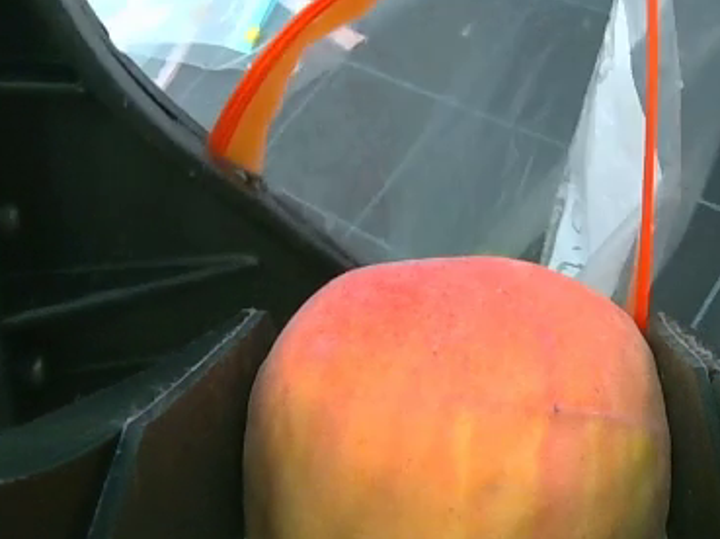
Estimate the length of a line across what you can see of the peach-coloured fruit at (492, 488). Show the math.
Actual size ~ 6.4 cm
Opposite edges: (246, 488), (668, 488)
Apparent size = 668 - 246 = 422 px
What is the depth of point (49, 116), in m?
0.121
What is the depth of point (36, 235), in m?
0.129
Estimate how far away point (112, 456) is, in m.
0.083
